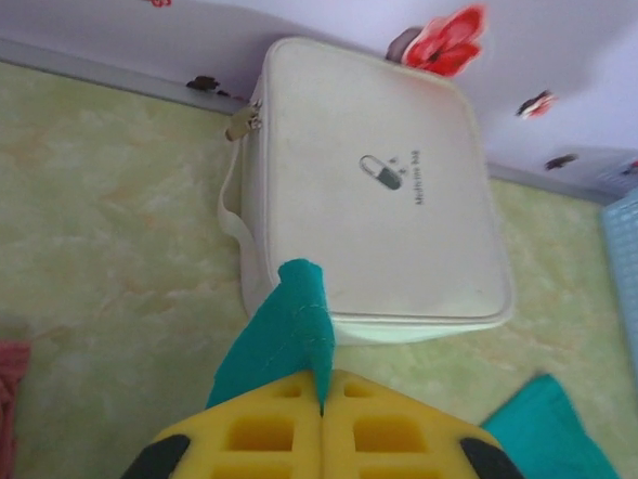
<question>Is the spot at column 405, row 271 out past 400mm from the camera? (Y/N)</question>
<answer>N</answer>
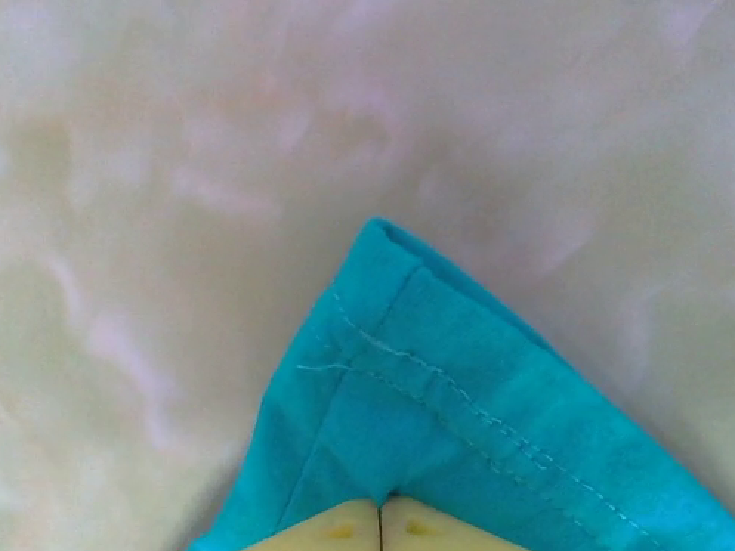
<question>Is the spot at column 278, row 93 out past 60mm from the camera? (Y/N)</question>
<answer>Y</answer>
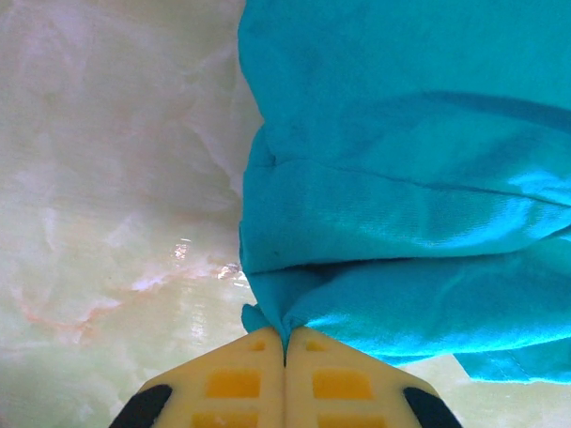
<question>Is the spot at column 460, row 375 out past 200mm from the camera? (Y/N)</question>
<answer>N</answer>
